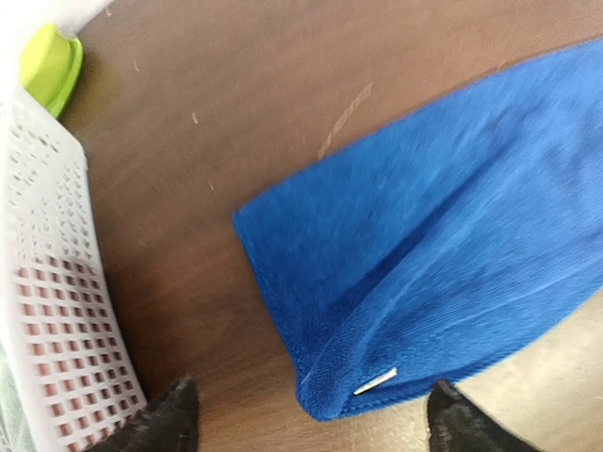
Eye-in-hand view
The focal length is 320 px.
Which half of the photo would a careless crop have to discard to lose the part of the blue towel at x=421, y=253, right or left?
right

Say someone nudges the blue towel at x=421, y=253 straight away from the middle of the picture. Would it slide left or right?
right

